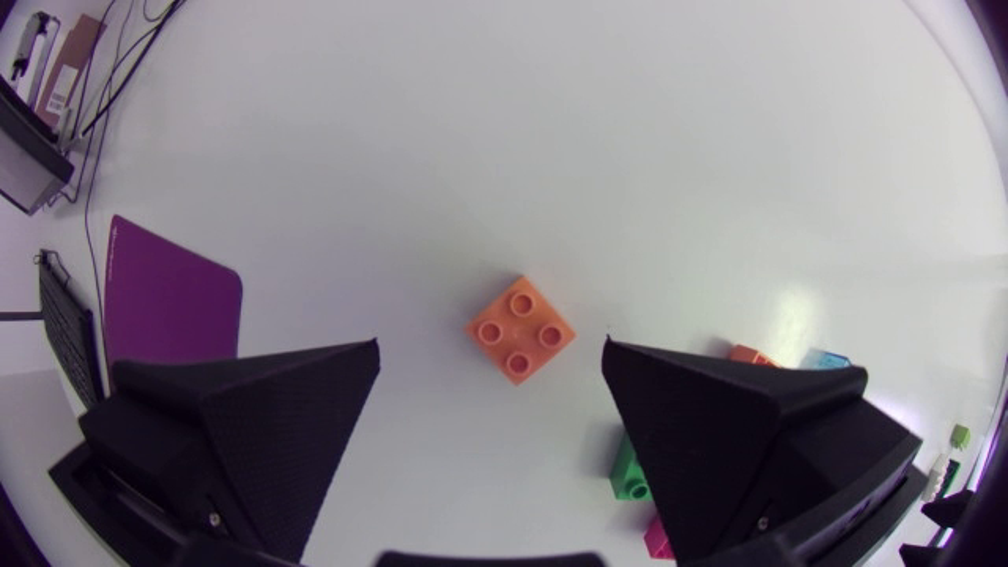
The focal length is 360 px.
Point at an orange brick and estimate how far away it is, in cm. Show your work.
Position in the image: (520, 329)
Edges: (490, 359), (549, 305)
Size in the image = sqrt((549 - 490)^2 + (359 - 305)^2) = 80 px
Actual size: about 3.1 cm
Depth = focal length * actual size / size in the image = 360 * 3.1 / 80 = 13.9 cm
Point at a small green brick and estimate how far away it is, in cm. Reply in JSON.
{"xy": [632, 489], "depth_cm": 11.9}
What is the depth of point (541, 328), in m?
0.130
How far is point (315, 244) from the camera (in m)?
0.168
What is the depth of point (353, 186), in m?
0.167
